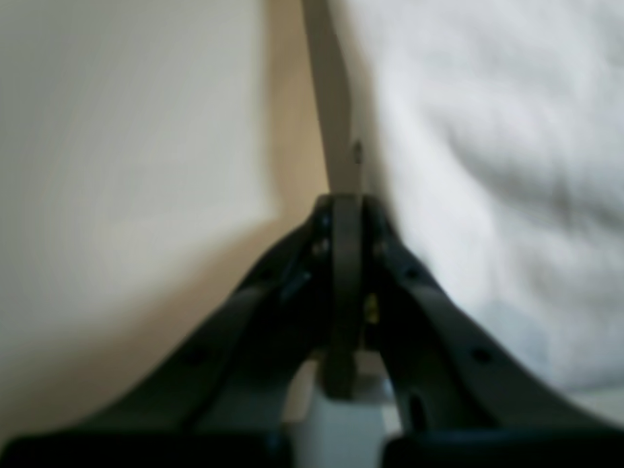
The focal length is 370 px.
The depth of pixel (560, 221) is 119 mm.
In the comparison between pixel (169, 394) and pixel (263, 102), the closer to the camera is pixel (169, 394).
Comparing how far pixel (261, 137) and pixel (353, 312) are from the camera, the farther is pixel (261, 137).
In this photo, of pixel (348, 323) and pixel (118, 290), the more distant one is pixel (118, 290).
